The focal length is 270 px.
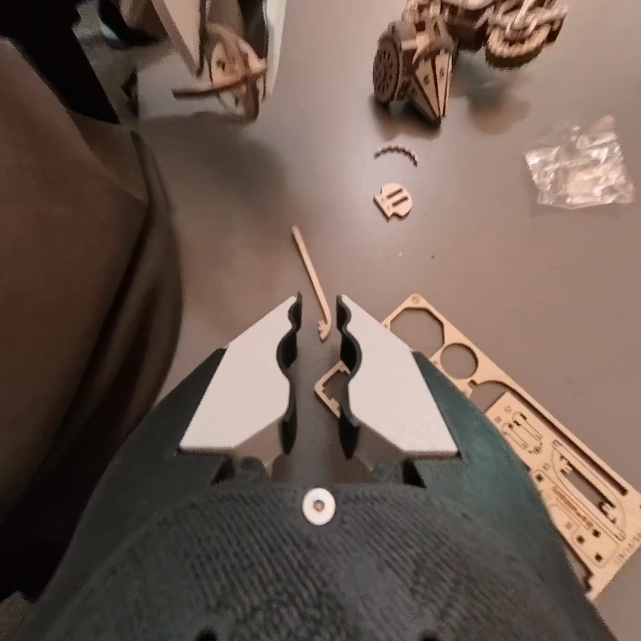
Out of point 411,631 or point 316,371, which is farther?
point 316,371

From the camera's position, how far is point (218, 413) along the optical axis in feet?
0.234

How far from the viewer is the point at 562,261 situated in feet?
0.568

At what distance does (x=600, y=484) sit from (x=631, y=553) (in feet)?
0.101

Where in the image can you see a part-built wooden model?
(451, 45)

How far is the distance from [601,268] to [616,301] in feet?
0.073

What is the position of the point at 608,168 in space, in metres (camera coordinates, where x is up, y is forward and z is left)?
(0.102, 0.181, -0.194)

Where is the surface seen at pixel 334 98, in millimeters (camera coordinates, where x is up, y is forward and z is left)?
(182, 221, -11)

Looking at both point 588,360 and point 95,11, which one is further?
point 95,11

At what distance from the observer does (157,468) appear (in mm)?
59

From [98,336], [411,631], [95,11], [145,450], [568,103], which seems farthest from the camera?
[95,11]

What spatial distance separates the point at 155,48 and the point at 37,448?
0.339m

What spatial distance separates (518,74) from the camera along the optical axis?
0.685ft

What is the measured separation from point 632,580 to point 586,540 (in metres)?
0.026

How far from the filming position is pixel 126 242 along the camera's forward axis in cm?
15.9

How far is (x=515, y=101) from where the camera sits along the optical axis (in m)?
0.204

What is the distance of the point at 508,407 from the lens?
0.505ft

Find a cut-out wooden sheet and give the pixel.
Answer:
[513,437]

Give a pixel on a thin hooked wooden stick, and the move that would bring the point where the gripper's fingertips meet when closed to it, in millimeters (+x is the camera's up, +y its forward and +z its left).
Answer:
(313, 281), offset (12, 30, 4)

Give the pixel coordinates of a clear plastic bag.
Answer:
(579, 166)

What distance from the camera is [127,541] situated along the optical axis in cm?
4.7
